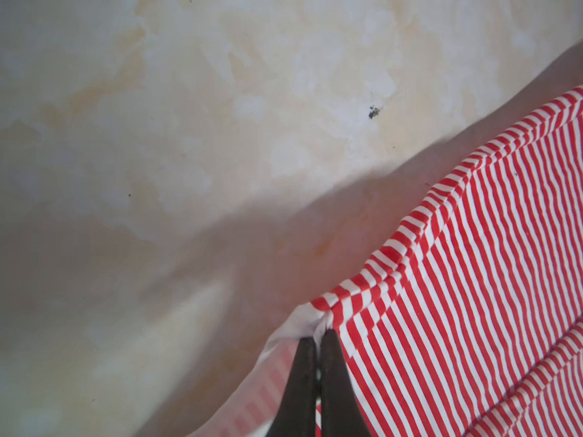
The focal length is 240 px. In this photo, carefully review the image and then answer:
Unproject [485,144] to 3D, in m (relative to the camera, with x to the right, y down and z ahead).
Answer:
(0.139, -0.049, 0.162)

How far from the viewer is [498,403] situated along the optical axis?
0.188 m

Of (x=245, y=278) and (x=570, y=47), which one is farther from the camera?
(x=570, y=47)

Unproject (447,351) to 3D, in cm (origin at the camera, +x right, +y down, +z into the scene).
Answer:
(11.4, 9.1, 17.1)

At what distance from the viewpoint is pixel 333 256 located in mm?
150

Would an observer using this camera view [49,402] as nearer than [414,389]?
Yes

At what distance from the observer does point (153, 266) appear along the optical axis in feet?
0.432

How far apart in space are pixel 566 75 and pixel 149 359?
1.138ft

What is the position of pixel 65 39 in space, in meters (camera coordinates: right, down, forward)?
(-0.100, -0.075, 0.117)

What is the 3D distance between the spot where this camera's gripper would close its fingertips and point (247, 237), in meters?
0.067

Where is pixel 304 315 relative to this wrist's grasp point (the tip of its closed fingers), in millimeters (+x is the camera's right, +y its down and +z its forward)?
(-2, -13, 1)

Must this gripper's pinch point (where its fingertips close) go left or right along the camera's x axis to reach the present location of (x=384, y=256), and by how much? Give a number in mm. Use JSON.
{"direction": "right", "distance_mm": 47}

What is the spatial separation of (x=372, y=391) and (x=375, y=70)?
194mm

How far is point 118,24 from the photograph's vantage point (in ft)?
0.393

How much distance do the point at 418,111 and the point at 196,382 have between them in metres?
0.202

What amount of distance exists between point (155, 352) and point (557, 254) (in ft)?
0.979

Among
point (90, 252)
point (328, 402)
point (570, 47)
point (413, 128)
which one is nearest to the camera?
point (328, 402)

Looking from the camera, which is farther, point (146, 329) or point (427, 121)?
point (427, 121)

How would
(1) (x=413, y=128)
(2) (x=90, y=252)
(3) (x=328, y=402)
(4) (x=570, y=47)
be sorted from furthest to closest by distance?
(4) (x=570, y=47), (1) (x=413, y=128), (2) (x=90, y=252), (3) (x=328, y=402)

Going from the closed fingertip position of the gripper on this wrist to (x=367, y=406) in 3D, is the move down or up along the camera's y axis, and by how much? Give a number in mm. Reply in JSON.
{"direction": "down", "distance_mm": 67}

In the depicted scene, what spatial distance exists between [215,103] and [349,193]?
8.8 cm

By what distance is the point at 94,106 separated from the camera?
0.397 ft

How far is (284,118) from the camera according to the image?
0.137 metres

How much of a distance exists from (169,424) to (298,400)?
0.118 m

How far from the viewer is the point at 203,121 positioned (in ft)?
0.426

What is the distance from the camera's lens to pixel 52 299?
0.410ft

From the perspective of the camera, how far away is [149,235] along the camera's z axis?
5.12 inches
